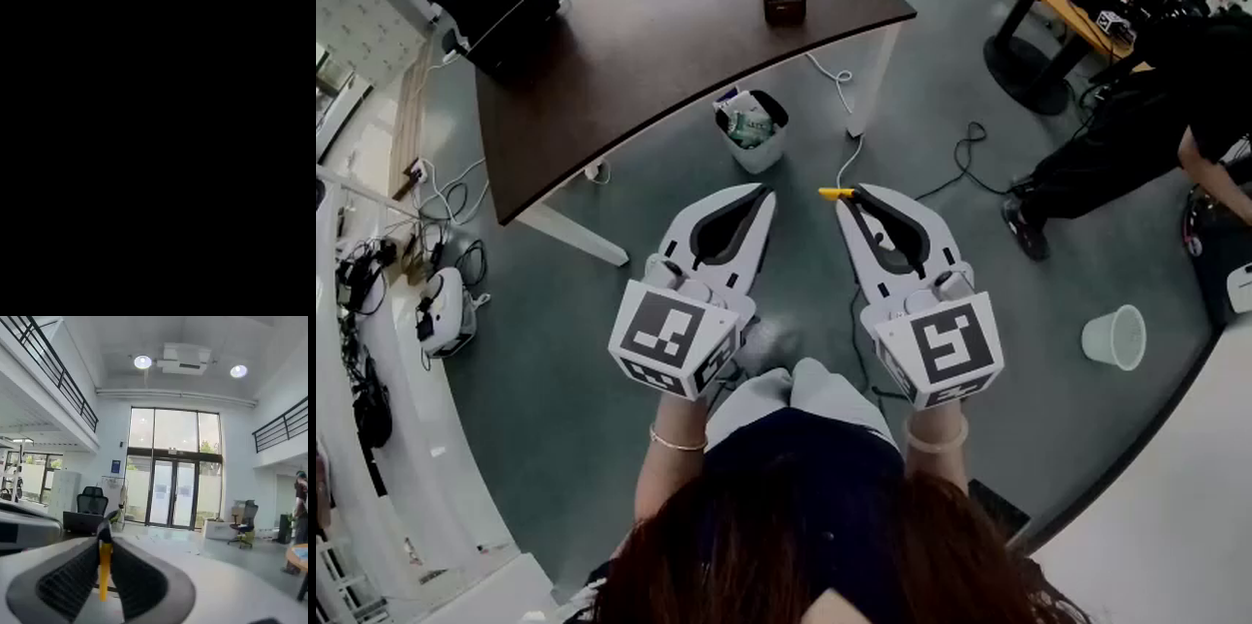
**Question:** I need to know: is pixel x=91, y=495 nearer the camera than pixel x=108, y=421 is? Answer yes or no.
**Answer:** Yes.

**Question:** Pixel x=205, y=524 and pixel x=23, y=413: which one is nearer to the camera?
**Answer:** Pixel x=23, y=413.

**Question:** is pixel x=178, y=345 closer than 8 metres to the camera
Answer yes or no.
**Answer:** Yes.

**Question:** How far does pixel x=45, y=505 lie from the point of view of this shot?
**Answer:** 4.17 metres.

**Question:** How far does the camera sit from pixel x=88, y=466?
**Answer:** 4.42 metres.

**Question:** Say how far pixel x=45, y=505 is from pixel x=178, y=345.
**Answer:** 6.67 metres.

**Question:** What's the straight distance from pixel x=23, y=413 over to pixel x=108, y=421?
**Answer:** 2.87 metres.

